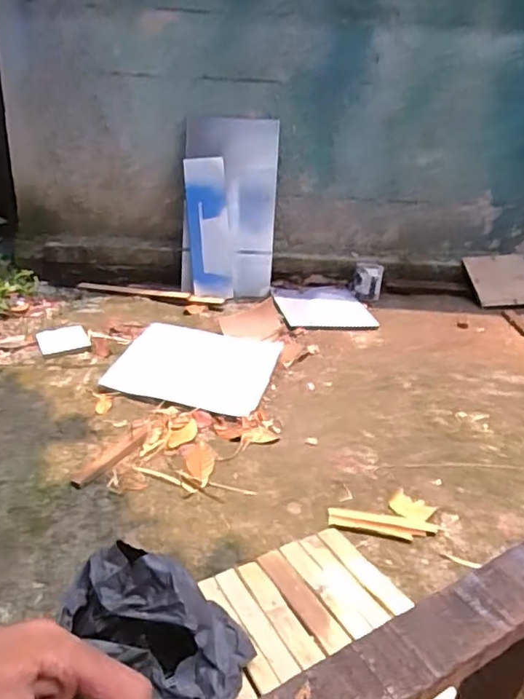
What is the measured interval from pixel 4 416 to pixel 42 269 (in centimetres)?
89.8

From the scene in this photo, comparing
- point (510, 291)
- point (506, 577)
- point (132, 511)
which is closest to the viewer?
point (506, 577)

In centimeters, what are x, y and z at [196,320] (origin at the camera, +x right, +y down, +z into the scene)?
(-23.6, -10.2, 198.0)

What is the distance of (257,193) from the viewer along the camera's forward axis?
217.4 centimetres

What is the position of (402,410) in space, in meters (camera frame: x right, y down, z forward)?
(0.373, 0.167, 1.620)

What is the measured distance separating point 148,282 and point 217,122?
64.0 cm

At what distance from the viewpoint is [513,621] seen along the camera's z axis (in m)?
0.266

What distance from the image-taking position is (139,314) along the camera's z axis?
6.519ft

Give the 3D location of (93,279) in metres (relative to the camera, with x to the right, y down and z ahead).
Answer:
(-0.671, -0.278, 2.215)

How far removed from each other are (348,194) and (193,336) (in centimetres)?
92.5

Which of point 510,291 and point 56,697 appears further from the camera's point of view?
point 510,291

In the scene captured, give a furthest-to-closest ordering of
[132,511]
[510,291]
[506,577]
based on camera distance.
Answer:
[510,291]
[132,511]
[506,577]

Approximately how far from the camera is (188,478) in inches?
50.28

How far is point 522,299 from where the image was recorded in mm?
2309

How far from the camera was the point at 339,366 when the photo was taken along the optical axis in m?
1.778

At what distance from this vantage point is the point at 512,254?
2458 millimetres

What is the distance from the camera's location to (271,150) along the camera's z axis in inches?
84.23

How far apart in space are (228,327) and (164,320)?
0.236 metres

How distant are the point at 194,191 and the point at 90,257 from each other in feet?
1.565

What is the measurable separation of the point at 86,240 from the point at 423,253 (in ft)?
4.384

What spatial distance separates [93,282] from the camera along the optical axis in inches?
86.88

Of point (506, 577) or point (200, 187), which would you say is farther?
point (200, 187)

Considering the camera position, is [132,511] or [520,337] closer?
[132,511]
